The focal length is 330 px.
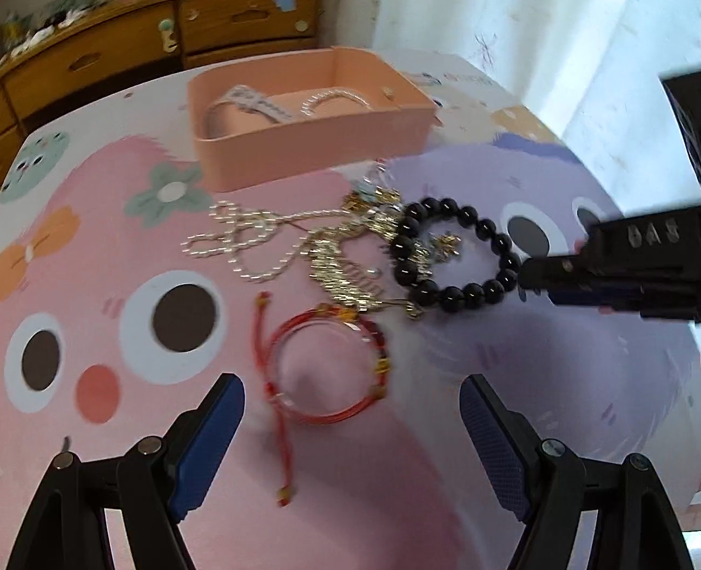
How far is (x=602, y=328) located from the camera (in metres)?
0.198

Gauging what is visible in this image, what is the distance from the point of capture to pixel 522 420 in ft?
0.263

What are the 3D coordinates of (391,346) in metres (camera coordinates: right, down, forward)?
(0.022, 0.033, 0.175)

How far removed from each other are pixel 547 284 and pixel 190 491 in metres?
0.172

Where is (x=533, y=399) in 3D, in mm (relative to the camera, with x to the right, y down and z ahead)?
(108, 67, 167)

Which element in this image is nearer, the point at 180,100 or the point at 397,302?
the point at 397,302

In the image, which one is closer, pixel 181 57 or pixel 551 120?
pixel 551 120

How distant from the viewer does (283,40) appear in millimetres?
656

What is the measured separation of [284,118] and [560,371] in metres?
0.242

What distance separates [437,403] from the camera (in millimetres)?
161

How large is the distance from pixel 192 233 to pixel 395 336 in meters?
0.142

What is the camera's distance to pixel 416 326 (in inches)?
7.17

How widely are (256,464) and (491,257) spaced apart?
0.630 feet

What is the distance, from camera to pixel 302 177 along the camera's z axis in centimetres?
23.1

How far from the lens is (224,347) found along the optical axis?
16.3cm

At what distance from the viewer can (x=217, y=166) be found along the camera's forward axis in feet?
0.637

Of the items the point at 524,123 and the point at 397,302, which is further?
the point at 524,123

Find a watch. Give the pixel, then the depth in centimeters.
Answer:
(253, 102), 18.7 centimeters
